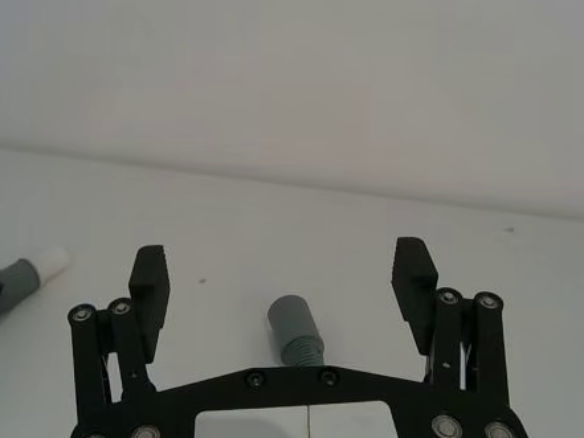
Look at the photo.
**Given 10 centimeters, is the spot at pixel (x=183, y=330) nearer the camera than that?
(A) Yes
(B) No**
B

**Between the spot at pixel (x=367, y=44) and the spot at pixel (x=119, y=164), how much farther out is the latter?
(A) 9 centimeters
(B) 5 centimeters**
A

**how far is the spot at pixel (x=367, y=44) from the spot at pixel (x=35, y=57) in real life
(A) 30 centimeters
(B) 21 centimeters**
A

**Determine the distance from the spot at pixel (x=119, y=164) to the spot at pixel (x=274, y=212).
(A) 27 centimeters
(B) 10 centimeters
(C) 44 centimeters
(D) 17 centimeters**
D

